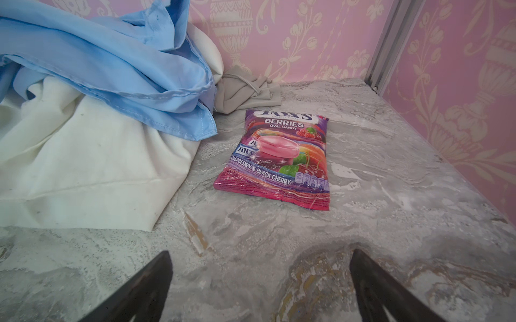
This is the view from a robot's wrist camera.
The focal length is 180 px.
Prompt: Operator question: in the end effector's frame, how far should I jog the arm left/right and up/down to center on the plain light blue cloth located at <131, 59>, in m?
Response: It's 0.141 m left and 0.087 m up.

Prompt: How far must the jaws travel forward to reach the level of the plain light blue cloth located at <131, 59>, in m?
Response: Around 0.168 m forward.

